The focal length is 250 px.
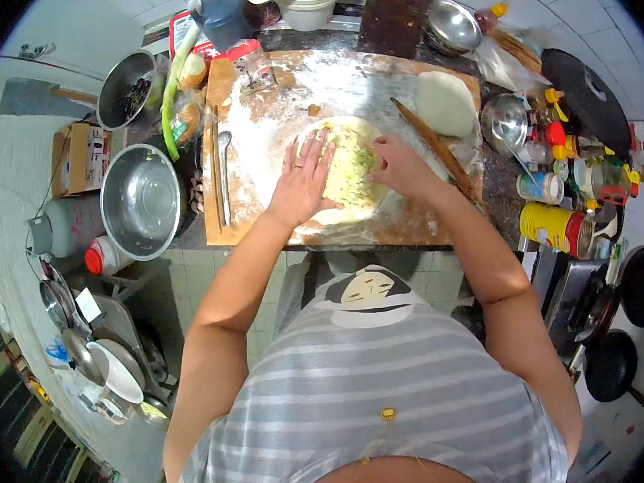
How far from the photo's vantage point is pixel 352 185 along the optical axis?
41.0 cm

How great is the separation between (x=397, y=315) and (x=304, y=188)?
0.246 meters

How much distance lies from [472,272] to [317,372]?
24.3 centimetres

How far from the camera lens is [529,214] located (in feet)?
1.545

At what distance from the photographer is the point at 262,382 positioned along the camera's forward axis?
18.2cm

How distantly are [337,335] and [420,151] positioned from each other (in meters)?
0.402

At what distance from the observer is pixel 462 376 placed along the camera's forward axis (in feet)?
0.507

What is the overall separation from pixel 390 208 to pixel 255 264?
27.2 cm

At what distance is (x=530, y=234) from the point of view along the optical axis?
0.481 metres

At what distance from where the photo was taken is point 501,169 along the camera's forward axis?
1.563 ft

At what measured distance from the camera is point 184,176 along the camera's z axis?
444mm

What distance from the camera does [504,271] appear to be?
0.249m

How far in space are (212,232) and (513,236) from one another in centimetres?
72.0

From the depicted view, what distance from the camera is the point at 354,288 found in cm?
31.1

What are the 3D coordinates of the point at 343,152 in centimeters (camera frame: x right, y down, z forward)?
(3.6, -14.8, 39.2)

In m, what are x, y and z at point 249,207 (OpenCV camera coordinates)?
(-0.136, -0.064, 0.451)

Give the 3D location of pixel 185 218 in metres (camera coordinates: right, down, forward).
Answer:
(-0.291, -0.049, 0.471)
